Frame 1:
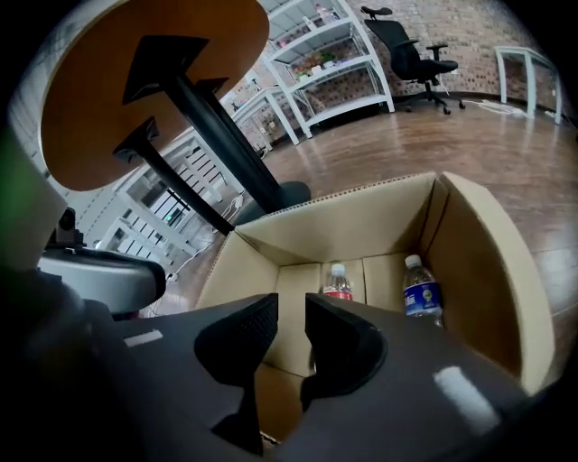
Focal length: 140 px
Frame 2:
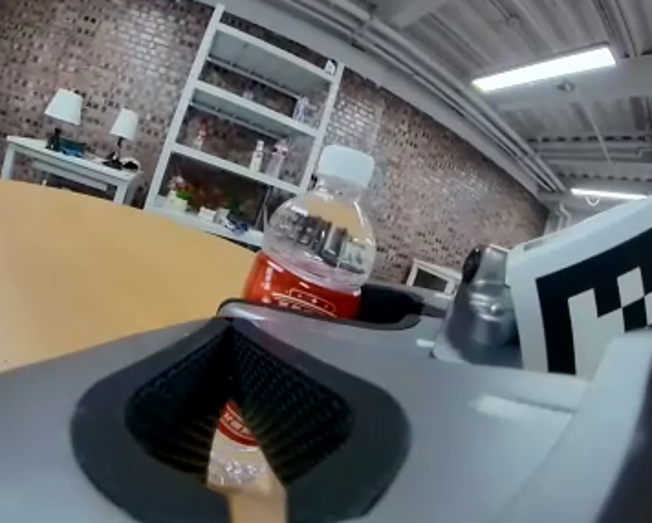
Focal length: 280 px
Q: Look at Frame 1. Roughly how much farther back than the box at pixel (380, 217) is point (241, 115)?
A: Approximately 116.6 centimeters
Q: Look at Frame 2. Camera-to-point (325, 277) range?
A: Approximately 13.8 centimeters
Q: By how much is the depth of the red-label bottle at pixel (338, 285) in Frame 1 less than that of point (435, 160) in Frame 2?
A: 295.6 centimeters
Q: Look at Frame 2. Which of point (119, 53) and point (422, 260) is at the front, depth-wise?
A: Point (119, 53)
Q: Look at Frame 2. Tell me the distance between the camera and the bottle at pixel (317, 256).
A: Approximately 13.6 centimeters
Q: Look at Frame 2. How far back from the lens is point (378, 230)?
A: Approximately 308.6 centimeters
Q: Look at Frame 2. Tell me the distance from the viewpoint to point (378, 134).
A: Approximately 273.9 centimeters
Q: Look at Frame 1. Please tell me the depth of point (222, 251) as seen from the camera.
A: Approximately 27.9 centimeters
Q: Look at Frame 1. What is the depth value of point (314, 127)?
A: Approximately 178.9 centimeters
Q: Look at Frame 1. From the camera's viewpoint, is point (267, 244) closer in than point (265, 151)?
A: Yes
